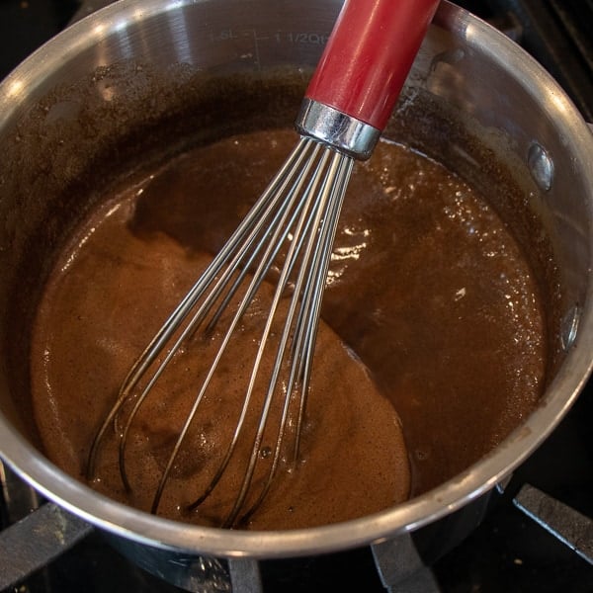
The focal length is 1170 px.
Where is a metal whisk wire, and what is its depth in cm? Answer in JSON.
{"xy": [251, 242], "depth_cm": 35.2}
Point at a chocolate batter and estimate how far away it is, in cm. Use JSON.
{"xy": [376, 308], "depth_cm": 38.5}
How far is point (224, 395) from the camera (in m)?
0.37
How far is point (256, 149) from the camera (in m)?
0.42
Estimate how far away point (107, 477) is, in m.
0.35
